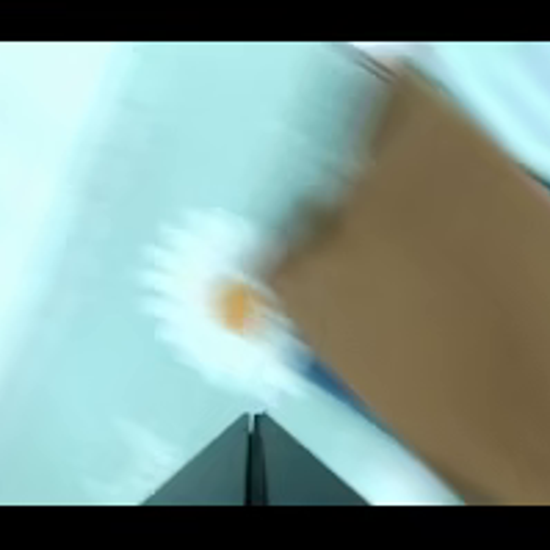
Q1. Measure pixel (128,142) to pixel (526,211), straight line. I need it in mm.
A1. 273 millimeters

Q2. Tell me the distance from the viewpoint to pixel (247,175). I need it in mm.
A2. 450 millimeters

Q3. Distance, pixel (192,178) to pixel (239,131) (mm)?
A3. 47 millimeters

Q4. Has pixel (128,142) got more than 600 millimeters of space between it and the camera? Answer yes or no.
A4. No

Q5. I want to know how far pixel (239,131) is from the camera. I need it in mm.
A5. 447 millimeters

